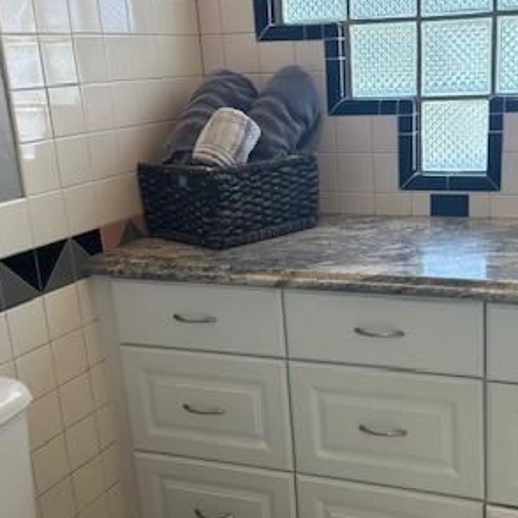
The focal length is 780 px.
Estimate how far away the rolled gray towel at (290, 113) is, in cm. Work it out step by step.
Edge pixels: (287, 65), (286, 157)
True size ~ 23.8 cm
Size in the image = sqrt((287 - 286)**2 + (157 - 65)**2) = 92 px
Depth = focal length * true size / size in the image = 780 * 23.8 / 92 = 201.8 cm
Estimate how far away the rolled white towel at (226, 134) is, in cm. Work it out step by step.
Edge pixels: (239, 110), (211, 166)
True size ~ 15.2 cm
Size in the image = sqrt((239 - 211)**2 + (166 - 110)**2) = 63 px
Depth = focal length * true size / size in the image = 780 * 15.2 / 63 = 188.2 cm
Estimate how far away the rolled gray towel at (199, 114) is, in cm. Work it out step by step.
Edge pixels: (241, 74), (173, 163)
True size ~ 28.9 cm
Size in the image = sqrt((241 - 173)**2 + (163 - 74)**2) = 112 px
Depth = focal length * true size / size in the image = 780 * 28.9 / 112 = 201.3 cm
